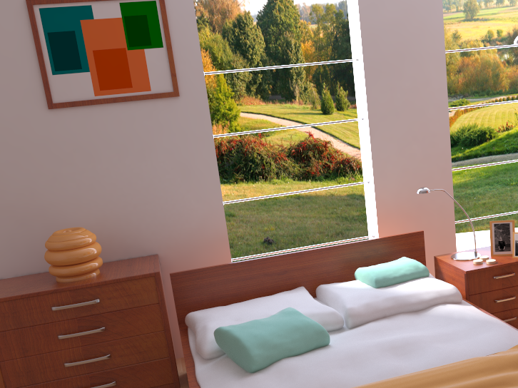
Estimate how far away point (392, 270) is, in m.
3.303
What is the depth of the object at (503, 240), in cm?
343.1
